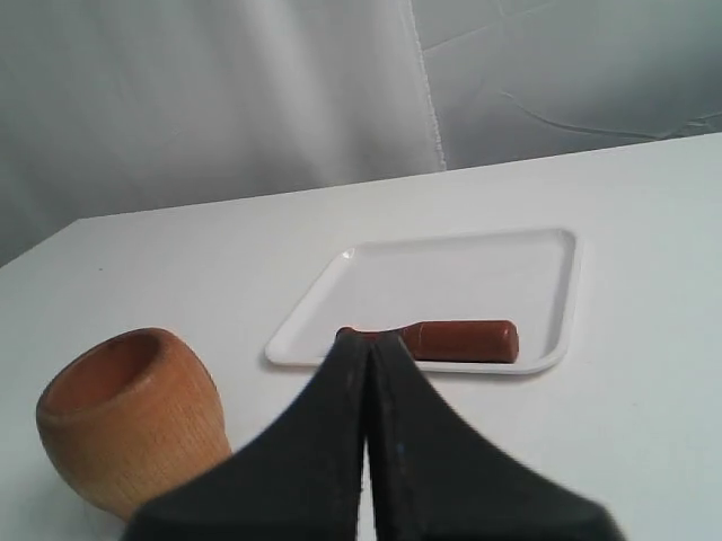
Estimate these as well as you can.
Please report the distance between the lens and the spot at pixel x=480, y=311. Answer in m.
~0.459 meters
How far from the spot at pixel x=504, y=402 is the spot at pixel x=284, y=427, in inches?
~12.6 inches
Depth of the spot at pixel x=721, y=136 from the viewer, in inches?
~22.9 inches
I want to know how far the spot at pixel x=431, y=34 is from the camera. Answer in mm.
~751 millimeters
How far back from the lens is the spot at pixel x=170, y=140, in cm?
~103.4 centimeters
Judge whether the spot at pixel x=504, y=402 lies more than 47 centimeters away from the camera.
Nope
